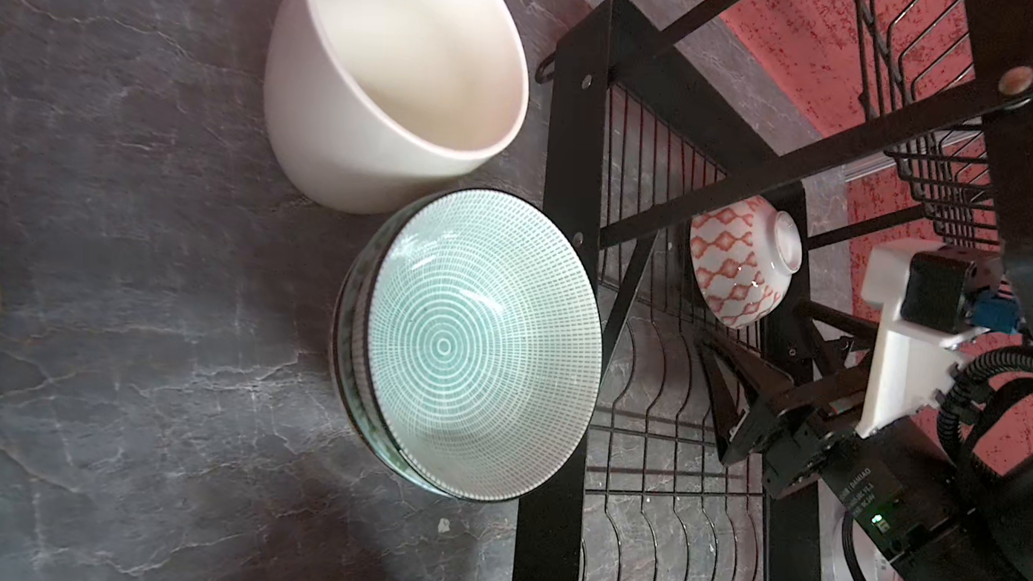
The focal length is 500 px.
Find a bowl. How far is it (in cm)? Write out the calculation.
Pixel: (465, 347)
Edges: (331, 345), (601, 345)
Apparent size = 601 - 331 = 270 px
Physical size ≈ 11.6 cm
Distance = focal length * physical size / apparent size = 500 * 11.6 / 270 = 21.5 cm
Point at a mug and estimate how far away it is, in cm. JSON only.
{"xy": [396, 68], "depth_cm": 22.7}
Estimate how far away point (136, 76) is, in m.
0.196
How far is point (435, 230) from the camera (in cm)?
19.6
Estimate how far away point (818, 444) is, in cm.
26.2
